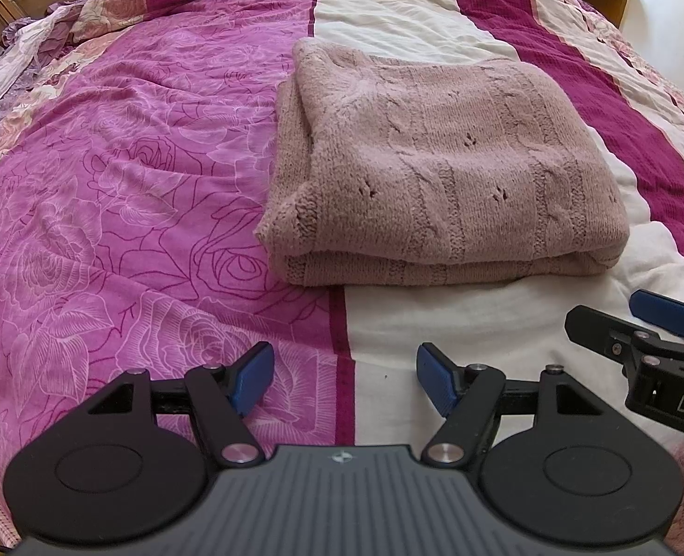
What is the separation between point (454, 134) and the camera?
0.18 metres

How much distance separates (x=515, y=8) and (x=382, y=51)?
44.0 centimetres

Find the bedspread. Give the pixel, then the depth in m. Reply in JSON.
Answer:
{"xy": [111, 185], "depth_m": 0.214}

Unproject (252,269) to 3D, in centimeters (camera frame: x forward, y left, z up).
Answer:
(18.6, 4.9, 0.4)

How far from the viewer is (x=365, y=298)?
0.18 metres

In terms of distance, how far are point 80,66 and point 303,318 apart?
65.8cm

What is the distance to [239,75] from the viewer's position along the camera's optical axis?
0.31m

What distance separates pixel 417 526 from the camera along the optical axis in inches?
1.62

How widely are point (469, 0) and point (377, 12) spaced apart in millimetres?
222

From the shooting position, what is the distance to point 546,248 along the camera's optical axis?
0.16m

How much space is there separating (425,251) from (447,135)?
0.08 meters

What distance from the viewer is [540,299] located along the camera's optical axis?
0.17 metres

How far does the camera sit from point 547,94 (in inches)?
6.90

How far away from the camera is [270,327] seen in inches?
6.75

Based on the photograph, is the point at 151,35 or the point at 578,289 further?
the point at 151,35

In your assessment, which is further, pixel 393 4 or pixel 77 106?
pixel 393 4

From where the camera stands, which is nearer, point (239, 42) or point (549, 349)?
point (549, 349)

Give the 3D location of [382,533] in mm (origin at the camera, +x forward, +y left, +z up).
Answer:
(40, -6, -37)
